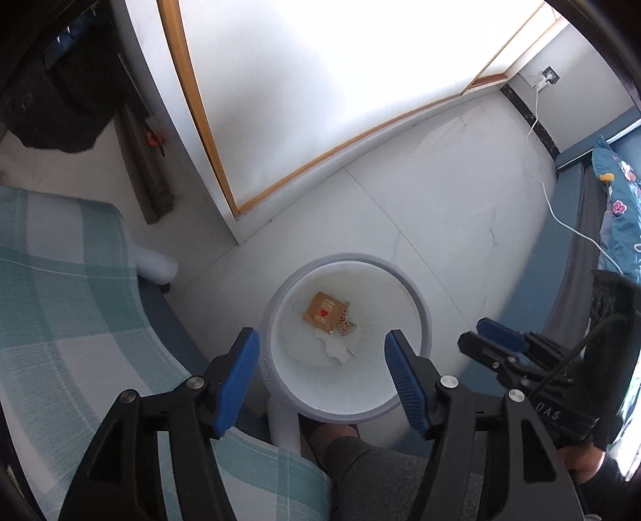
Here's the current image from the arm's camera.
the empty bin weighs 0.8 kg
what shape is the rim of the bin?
round
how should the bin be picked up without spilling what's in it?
grip it by the rim and keep it upright as you lift.
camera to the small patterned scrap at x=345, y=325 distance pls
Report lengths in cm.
Looks like 47.0 cm.
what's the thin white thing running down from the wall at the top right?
it's a white cable plugged into a wall socket.
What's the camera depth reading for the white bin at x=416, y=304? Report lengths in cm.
The camera is 27.7 cm from the white bin at x=416, y=304.
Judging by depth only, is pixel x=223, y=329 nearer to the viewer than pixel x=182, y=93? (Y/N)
N
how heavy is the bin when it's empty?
0.8 kg
